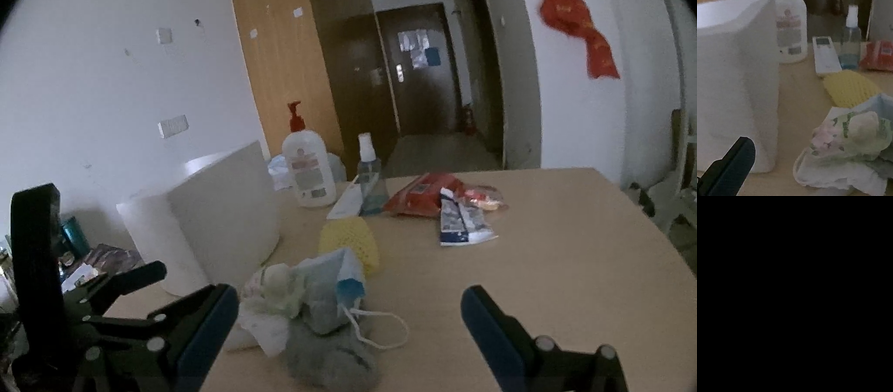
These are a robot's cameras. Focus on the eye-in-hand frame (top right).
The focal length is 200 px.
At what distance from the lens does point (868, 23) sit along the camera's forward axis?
2227mm

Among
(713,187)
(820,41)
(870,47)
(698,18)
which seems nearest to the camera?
(713,187)

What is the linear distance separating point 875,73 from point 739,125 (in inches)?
11.64

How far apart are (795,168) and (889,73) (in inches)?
10.92

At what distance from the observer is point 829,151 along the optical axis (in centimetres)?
19.2

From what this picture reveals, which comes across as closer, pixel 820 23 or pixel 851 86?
pixel 851 86

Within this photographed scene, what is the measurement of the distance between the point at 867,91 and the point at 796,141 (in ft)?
0.428

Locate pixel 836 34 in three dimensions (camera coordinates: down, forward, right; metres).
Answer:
(-0.909, 2.719, 0.576)

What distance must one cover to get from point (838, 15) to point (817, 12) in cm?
46.8

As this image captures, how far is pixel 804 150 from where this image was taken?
0.222m

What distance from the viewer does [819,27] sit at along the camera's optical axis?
3.050m

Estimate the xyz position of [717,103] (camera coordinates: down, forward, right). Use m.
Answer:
(0.006, 0.155, -0.063)

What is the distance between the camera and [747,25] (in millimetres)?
131

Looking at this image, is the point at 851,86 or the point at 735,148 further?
the point at 851,86

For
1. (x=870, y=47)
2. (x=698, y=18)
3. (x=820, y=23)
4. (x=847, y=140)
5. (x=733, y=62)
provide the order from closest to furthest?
(x=733, y=62) → (x=847, y=140) → (x=698, y=18) → (x=870, y=47) → (x=820, y=23)

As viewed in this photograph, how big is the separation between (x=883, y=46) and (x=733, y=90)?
0.356 metres

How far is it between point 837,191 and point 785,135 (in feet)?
0.341

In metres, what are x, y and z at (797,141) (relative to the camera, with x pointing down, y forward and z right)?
(0.056, 0.254, 0.002)

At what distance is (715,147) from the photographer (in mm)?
189

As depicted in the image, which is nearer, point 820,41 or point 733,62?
point 733,62

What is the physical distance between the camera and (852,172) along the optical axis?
0.610 feet

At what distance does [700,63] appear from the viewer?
0.440 ft

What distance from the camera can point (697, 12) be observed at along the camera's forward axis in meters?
0.261
